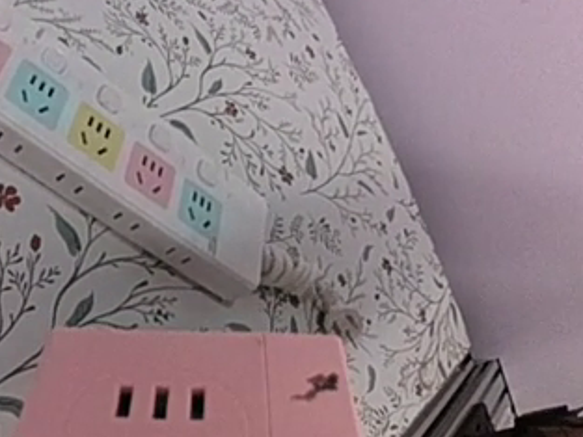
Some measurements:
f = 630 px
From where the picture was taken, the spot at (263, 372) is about 116 millimeters away.
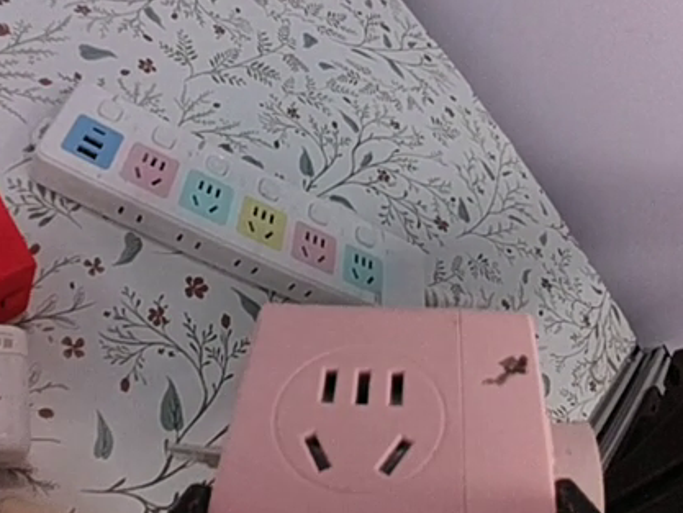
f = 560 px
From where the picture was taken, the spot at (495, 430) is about 93 millimeters away.
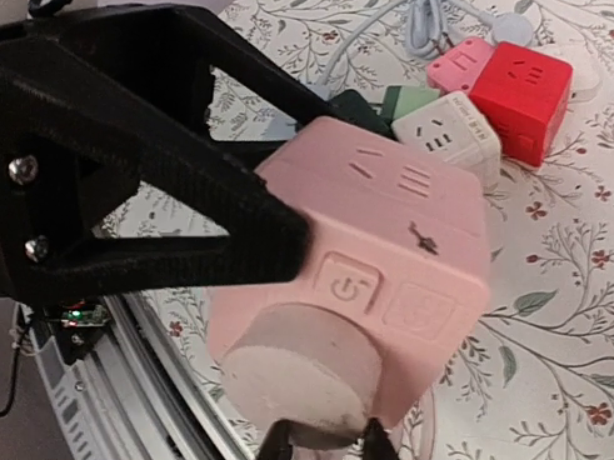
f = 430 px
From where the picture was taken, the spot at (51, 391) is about 371 millimeters away.
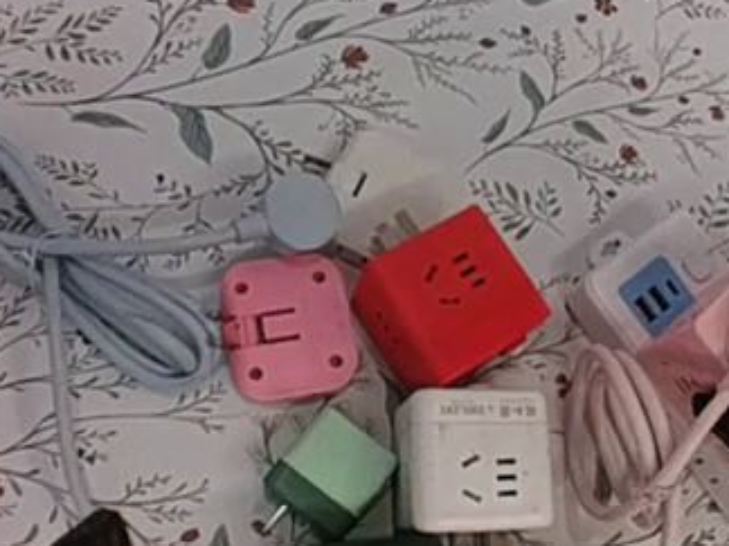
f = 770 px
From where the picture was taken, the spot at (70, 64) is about 389 millimeters away.
